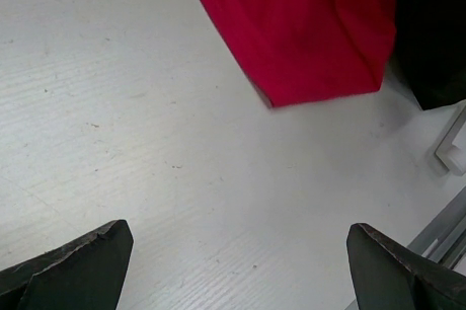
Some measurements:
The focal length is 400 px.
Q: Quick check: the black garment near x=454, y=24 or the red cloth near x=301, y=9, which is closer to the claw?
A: The closer one is the red cloth.
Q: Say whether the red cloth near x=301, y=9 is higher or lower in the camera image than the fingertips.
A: In the camera image, the red cloth near x=301, y=9 appears higher than the fingertips.
